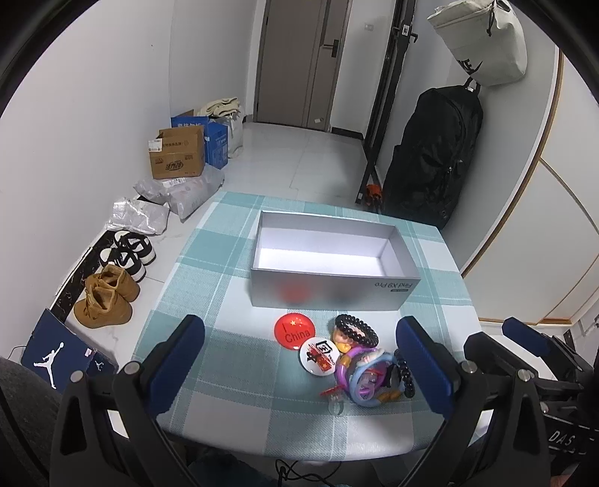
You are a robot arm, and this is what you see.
the spot at (165, 350) distance from lens	0.07m
lens-to-spot at (273, 105) distance	2.10m
the spot at (126, 231) distance from the spot at (296, 96)	2.12m
